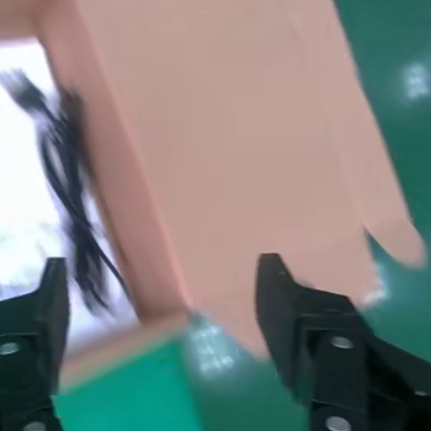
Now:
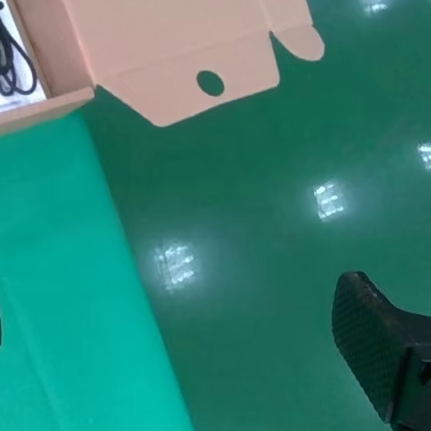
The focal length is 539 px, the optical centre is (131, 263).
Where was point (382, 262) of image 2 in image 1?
out of view
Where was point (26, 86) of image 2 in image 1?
[113, 300]
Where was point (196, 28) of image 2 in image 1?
[292, 238]
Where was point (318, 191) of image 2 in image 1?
hidden
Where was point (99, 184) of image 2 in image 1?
[183, 394]
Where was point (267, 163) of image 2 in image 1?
hidden
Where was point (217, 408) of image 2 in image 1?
out of view
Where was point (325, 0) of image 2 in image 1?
[411, 174]
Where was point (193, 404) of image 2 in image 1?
out of view
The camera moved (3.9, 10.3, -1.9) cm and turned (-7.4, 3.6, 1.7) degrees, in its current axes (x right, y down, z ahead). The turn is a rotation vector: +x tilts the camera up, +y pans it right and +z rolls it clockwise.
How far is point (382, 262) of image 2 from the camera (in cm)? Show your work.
Same point in image 1: out of view, so can't triangulate
Depth by eye ~ 57.0 cm
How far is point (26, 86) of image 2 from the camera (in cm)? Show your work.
Same point in image 1: (113, 300)
Lens distortion: small
Corrected for the turn = (113, 300) rotated by (7.4, -3.6, -1.7) degrees = (79, 231)
Parallax in y = 231 - 86 = 145 px
Pixels from centre = 231 - 263 = -32 px
Depth = (focal length * move down - pixels from centre * move ahead) / parallax = (539 * 10.3 - (-32) * (-1.9)) / 145 = (5551.7 - 60.8) / 145 = 5490.9 / 145 = 37.9 cm
